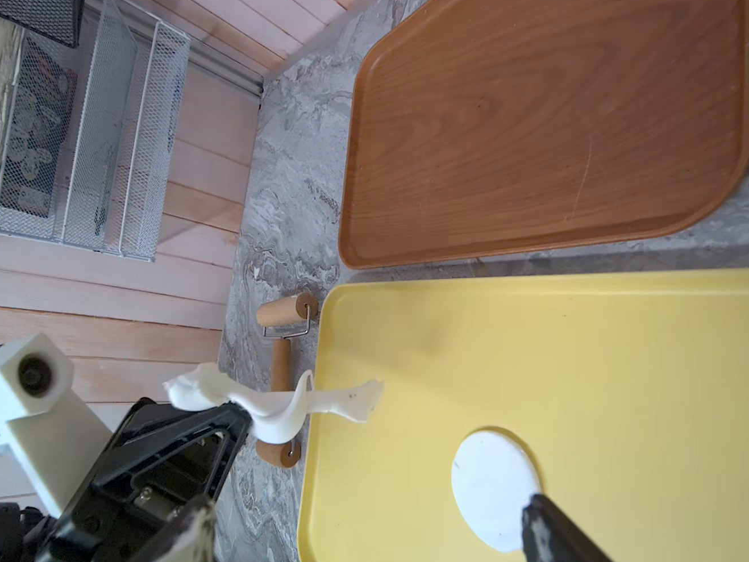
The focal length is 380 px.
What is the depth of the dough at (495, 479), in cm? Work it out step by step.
Actual size ≈ 6.6 cm
Endpoints: (477, 535), (509, 437)
Apparent size = √((509 − 477)² + (535 − 437)²) = 103 px
Distance = focal length × actual size / apparent size = 380 × 6.6 / 103 = 24.3 cm
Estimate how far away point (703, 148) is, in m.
0.185
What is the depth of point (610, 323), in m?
0.208
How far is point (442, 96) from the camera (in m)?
0.328
